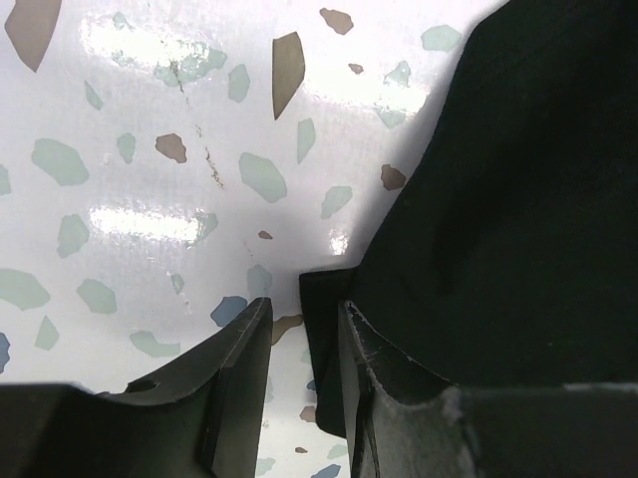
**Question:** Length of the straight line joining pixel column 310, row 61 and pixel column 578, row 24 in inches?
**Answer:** 3.6 inches

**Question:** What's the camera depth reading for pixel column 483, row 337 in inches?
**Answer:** 6.5 inches

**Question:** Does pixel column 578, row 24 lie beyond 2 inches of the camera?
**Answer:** Yep

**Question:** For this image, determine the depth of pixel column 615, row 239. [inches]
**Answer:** 6.0 inches

